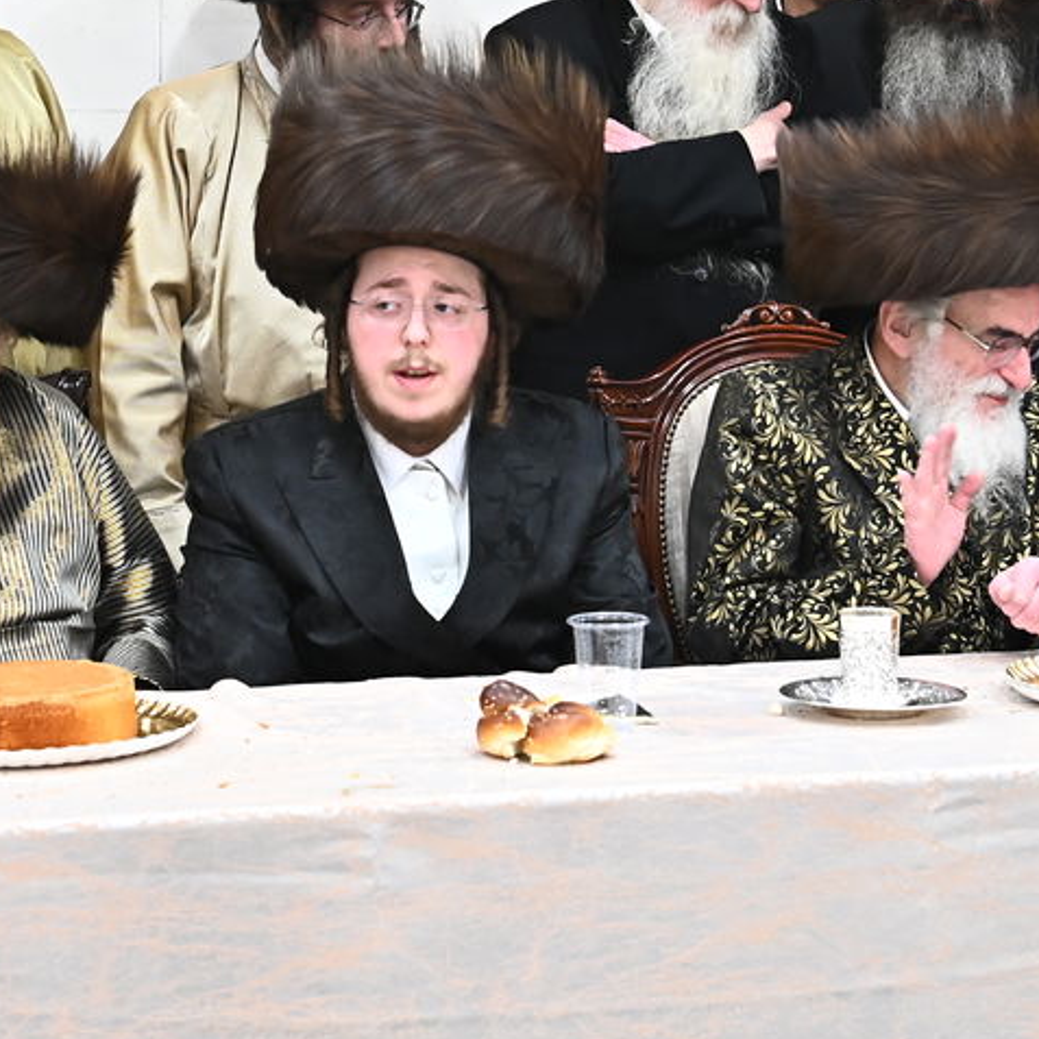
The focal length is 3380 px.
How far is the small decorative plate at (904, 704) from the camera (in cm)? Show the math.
Edge pixels: (780, 697), (965, 699)
Physical size ≈ 16.5 cm
Size in pixels = √((965 − 780)² + (699 − 697)²) = 185 px
Distance from the camera = focal length × physical size ÷ size in pixels = 3380 × 16.5 ÷ 185 = 301.5 cm
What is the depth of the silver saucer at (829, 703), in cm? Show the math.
Edge pixels: (780, 695), (965, 698)
Physical size ≈ 16.6 cm
Size in pixels = √((965 − 780)² + (698 − 695)²) = 185 px
Distance from the camera = focal length × physical size ÷ size in pixels = 3380 × 16.6 ÷ 185 = 303.3 cm
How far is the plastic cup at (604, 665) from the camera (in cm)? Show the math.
Edge pixels: (609, 611), (609, 715)
Physical size ≈ 9.2 cm
Size in pixels = 715 − 611 = 104 px
Distance from the camera = focal length × physical size ÷ size in pixels = 3380 × 9.2 ÷ 104 = 299.0 cm
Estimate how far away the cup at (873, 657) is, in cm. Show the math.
Edge pixels: (872, 605), (868, 709)
Physical size ≈ 9.3 cm
Size in pixels = √((872 − 868)² + (709 − 605)²) = 104 px
Distance from the camera = focal length × physical size ÷ size in pixels = 3380 × 9.3 ÷ 104 = 302.3 cm
